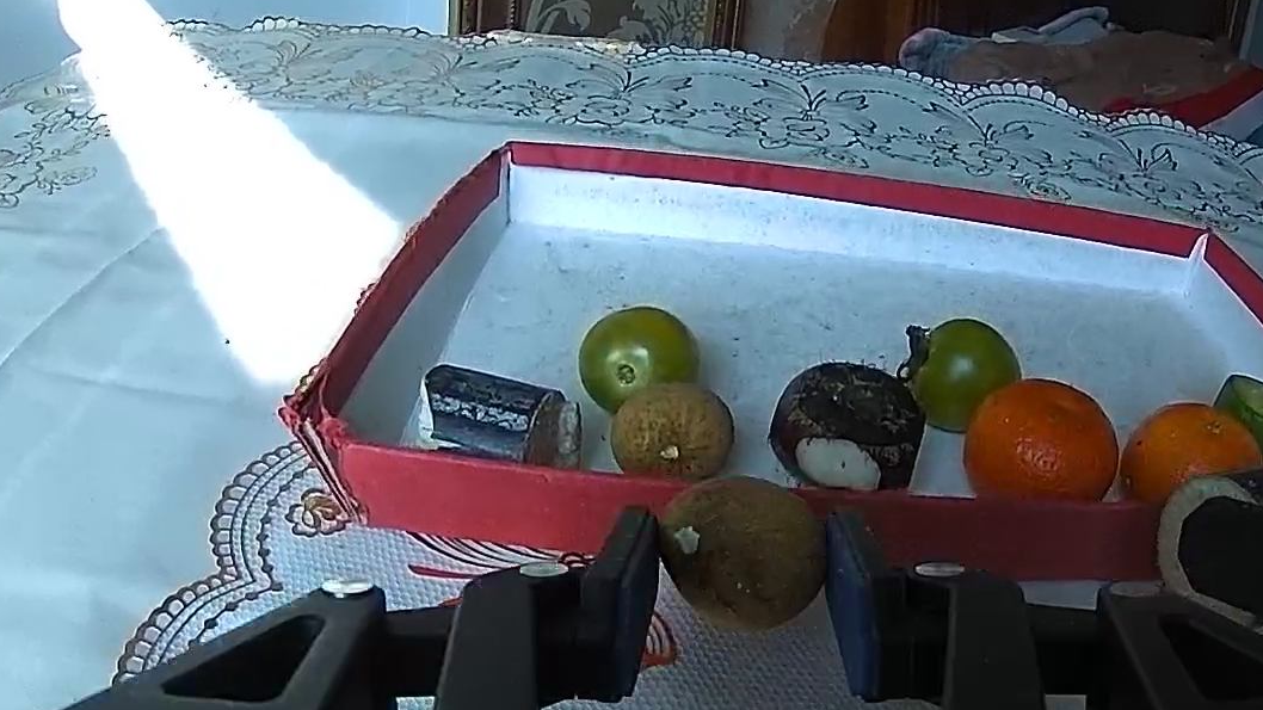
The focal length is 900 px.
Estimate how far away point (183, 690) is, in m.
0.070
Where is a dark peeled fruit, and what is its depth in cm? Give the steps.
Pixel: (845, 426)
Edges: (775, 409), (919, 445)
Apparent size = √((919 − 775)² + (445 − 409)²) = 148 px
Real size ≈ 3.8 cm
Depth = focal length × real size / apparent size = 900 × 3.8 / 148 = 23.1 cm
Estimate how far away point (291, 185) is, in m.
0.365
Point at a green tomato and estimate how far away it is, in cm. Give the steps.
Pixel: (640, 345)
Edges: (580, 375), (689, 333)
Apparent size = √((689 − 580)² + (375 − 333)²) = 117 px
Real size ≈ 3.2 cm
Depth = focal length × real size / apparent size = 900 × 3.2 / 117 = 24.6 cm
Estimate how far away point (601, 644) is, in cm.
10.1
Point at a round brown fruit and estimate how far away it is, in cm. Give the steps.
Pixel: (673, 426)
Edges: (611, 430), (733, 430)
Apparent size = 733 − 611 = 122 px
Real size ≈ 3.0 cm
Depth = focal length × real size / apparent size = 900 × 3.0 / 122 = 22.1 cm
